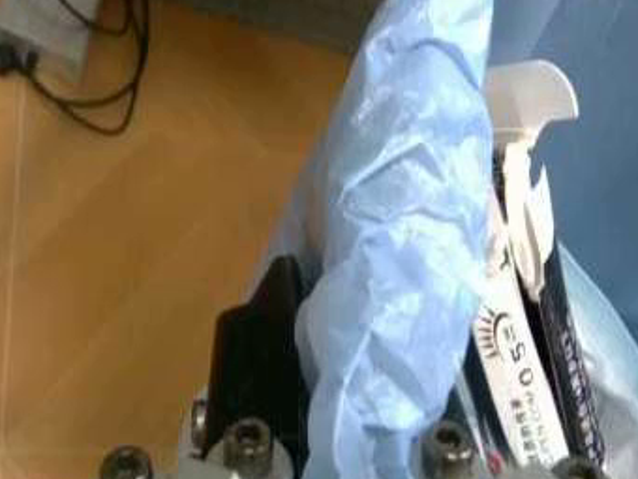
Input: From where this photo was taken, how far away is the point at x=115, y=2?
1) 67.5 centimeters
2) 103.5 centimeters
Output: 2
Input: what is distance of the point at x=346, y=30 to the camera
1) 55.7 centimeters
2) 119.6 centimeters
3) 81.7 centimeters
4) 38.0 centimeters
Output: 2
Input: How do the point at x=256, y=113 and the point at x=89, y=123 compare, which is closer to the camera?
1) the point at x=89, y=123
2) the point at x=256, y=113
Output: 1
